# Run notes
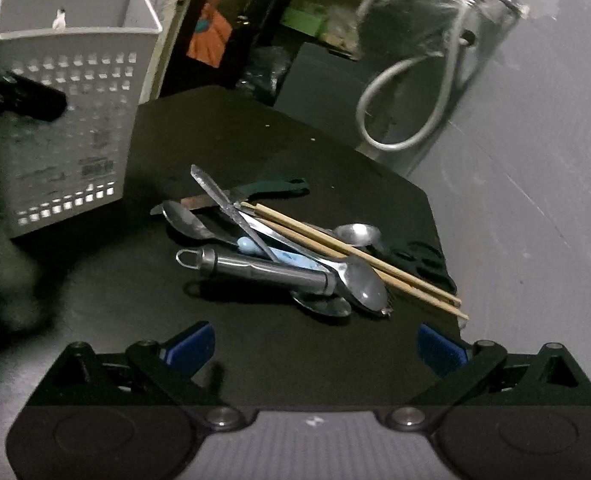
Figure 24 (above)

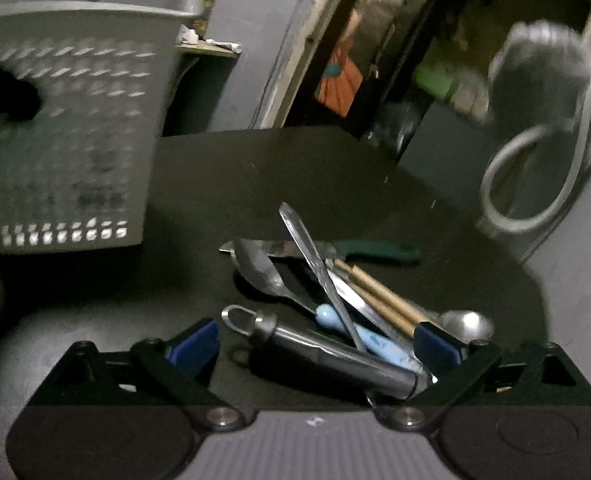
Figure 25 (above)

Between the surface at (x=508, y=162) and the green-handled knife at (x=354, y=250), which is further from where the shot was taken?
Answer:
The surface at (x=508, y=162) is deeper.
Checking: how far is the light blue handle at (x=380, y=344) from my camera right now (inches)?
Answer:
The camera is 6.8 inches from the light blue handle at (x=380, y=344).
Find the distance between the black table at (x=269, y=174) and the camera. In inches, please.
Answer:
12.5 inches from the camera.
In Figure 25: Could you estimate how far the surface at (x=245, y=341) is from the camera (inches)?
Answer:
It's 6.3 inches away.
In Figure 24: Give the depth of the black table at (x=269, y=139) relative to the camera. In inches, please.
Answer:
Depth: 17.9 inches.
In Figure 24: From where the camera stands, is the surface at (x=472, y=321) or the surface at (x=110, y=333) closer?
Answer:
The surface at (x=110, y=333) is in front.
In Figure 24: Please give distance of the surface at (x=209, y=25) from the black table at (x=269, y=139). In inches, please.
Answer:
I'd say 59.3 inches.
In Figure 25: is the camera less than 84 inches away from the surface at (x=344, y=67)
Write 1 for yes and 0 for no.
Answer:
1
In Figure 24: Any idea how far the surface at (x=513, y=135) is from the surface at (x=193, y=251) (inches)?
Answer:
Looks like 16.7 inches.
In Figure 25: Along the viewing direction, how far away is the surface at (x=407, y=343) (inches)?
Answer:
7.1 inches or so.
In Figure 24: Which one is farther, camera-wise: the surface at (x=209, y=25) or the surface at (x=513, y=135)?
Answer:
The surface at (x=209, y=25) is the farther one.
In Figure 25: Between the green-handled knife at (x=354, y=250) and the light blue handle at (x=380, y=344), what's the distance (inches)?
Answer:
Approximately 3.7 inches.
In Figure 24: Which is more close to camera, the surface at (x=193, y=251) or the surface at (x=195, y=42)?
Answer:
Going with the surface at (x=193, y=251).
